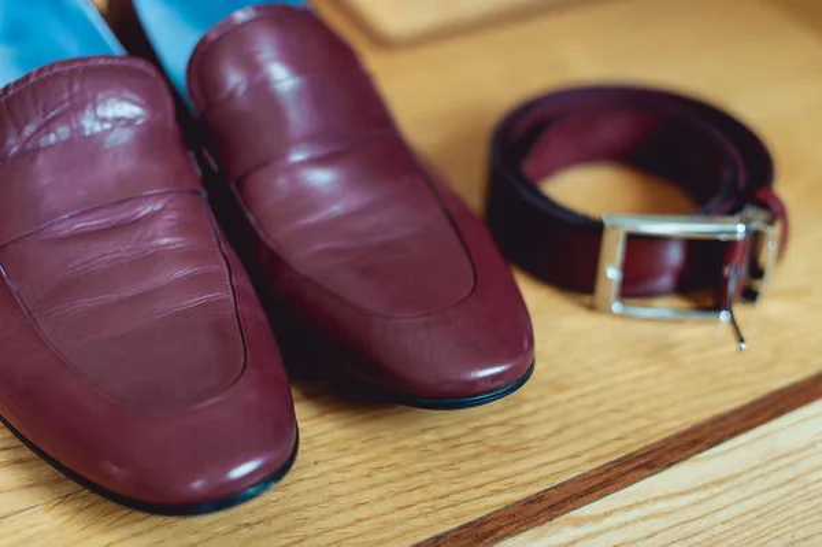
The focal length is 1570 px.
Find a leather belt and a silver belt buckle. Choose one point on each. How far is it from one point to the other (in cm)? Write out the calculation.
Leather belt: at (639, 240), depth ≈ 49.0 cm
Silver belt buckle: at (689, 231), depth ≈ 47.9 cm
Difference across the image ≈ 1.4 cm
Depth difference = 49.0 - 47.9 = 1.1 cm
Straight-line distance = √(difference across the image² + depth difference²) = √(1.4² + 1.1²) = 1.8 cm
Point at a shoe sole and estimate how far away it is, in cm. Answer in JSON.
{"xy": [458, 400], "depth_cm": 43.3}
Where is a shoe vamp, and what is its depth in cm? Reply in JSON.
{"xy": [363, 228], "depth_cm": 46.4}
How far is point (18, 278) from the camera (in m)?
0.434
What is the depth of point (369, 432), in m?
0.460
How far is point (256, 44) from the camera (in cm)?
47.2
